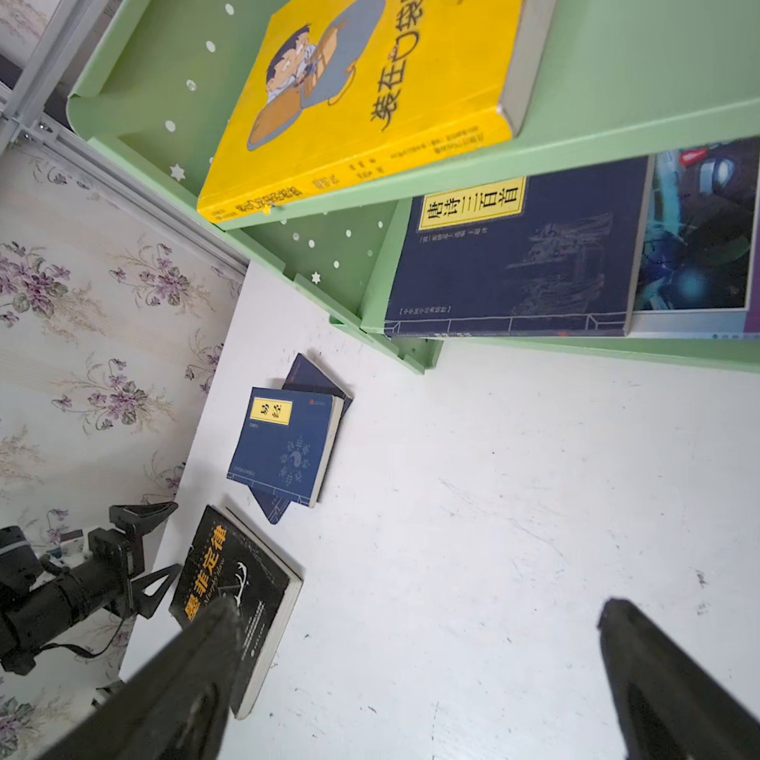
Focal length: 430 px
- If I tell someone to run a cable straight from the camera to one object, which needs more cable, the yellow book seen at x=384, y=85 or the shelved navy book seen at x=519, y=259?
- the shelved navy book
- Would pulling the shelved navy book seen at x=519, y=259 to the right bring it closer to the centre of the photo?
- no
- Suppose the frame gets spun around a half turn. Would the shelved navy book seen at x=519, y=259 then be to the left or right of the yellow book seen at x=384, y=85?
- left
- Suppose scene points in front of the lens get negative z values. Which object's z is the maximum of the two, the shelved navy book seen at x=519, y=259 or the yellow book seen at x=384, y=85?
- the yellow book
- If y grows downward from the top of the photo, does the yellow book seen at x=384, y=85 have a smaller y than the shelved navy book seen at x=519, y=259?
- yes
